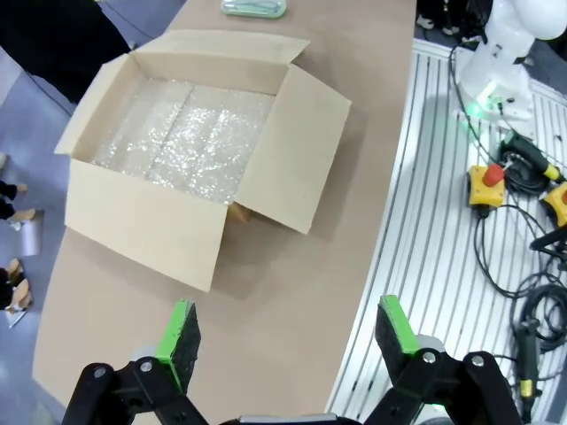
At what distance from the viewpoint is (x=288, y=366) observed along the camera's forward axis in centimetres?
45.3

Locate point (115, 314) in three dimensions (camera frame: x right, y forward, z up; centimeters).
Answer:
(-30.4, 51.0, -17.7)

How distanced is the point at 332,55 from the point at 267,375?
607 mm

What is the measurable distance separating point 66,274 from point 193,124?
0.403 meters

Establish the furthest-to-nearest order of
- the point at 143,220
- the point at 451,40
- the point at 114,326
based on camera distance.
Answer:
the point at 451,40
the point at 114,326
the point at 143,220

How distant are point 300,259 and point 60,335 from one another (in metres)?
0.514

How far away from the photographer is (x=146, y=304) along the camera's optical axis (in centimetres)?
50.8

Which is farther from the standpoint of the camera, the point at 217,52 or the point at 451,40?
the point at 451,40

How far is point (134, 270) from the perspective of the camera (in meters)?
0.527

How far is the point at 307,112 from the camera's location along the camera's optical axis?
1.550 ft

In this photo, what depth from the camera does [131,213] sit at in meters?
0.468

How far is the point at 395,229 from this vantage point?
634mm

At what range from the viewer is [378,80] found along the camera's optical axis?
565 mm

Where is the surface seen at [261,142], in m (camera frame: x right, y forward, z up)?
(-0.030, 0.438, 0.105)

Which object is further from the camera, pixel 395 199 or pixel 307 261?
pixel 395 199

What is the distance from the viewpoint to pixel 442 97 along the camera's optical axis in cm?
70.5

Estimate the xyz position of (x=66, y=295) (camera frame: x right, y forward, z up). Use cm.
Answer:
(-44.1, 53.4, -15.8)

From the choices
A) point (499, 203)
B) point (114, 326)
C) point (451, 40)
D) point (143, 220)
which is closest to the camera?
point (143, 220)

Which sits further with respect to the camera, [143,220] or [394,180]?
[394,180]

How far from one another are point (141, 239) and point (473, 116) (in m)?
0.786

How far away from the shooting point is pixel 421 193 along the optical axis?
64.7 cm

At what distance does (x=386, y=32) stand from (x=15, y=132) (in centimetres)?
293.0

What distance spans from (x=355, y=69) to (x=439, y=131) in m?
0.265
